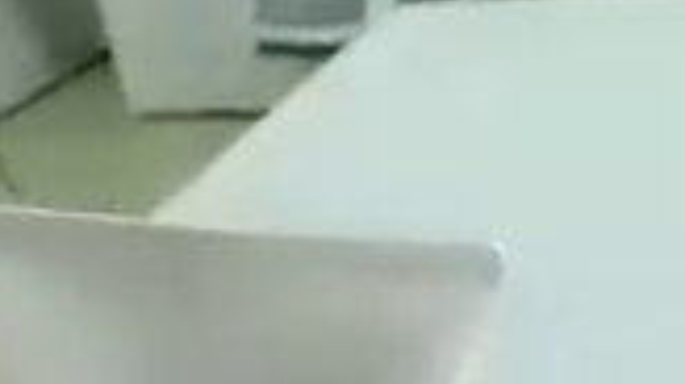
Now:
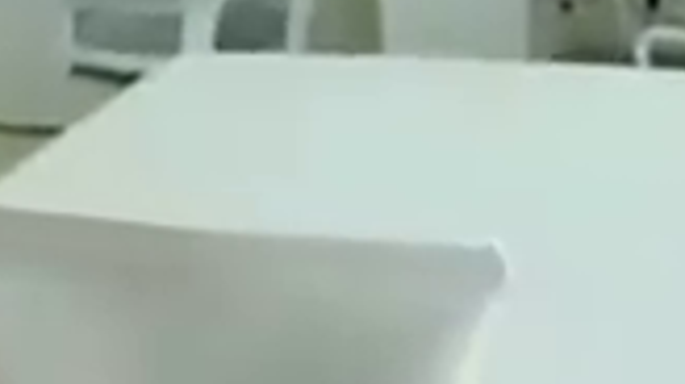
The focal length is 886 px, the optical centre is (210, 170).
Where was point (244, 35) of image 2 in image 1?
[420, 1]
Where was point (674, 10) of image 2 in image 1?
out of view
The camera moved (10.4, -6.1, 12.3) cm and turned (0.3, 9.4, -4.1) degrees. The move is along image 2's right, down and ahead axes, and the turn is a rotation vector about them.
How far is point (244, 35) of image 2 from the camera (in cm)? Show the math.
Match in image 1: (420, 1)
Lens distortion: too large to triangulate
Estimated depth ≈ 187.6 cm
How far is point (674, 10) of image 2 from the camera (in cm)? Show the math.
Match in image 1: out of view, so can't triangulate
Estimated depth ≈ 191.2 cm
